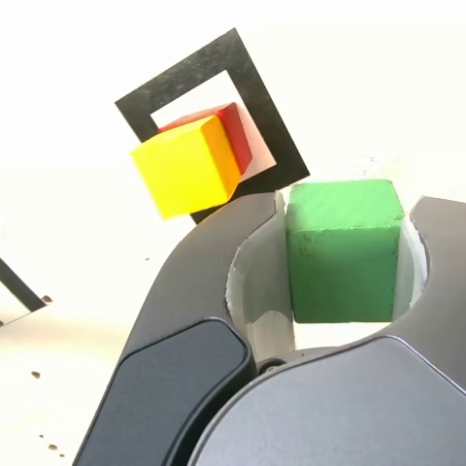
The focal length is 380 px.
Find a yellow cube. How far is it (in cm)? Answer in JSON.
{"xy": [186, 164], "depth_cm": 19.0}
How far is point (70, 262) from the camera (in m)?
0.320
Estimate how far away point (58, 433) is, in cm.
42.5
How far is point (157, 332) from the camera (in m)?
0.074
